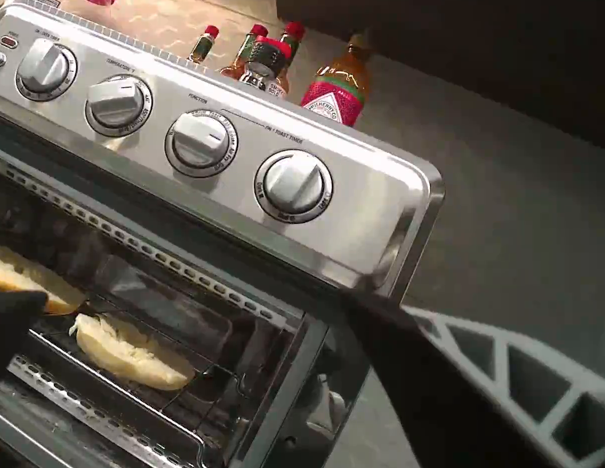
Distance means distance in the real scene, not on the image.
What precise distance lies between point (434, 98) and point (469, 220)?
186 mm

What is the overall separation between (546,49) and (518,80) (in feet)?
0.297

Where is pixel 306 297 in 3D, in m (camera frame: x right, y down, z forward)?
(0.004, 0.042, 0.333)

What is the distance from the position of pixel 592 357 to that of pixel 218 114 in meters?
0.642

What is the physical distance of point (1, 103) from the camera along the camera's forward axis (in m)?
0.329

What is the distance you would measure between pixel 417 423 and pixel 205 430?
0.289 metres

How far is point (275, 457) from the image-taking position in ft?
1.036

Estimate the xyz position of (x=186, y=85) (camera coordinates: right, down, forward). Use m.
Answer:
(-0.080, -0.107, 0.336)

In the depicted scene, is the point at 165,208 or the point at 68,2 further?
the point at 68,2

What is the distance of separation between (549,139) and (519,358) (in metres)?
0.750

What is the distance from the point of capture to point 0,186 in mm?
345

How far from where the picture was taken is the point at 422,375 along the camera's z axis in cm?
9.1

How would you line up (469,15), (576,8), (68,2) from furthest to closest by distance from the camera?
(68,2)
(469,15)
(576,8)

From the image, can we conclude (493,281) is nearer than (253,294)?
No

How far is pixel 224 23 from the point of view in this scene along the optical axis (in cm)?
74.1

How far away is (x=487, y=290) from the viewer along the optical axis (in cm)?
71.2

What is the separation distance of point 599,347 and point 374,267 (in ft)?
1.820

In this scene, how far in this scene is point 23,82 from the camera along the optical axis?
327 millimetres

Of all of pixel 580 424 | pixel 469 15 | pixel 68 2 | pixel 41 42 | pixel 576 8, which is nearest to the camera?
pixel 580 424

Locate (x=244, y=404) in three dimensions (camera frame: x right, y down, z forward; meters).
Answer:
(-0.037, 0.118, 0.339)

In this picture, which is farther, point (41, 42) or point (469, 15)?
point (469, 15)

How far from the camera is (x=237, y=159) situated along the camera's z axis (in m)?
0.325

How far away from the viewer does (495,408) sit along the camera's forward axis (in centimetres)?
7.3
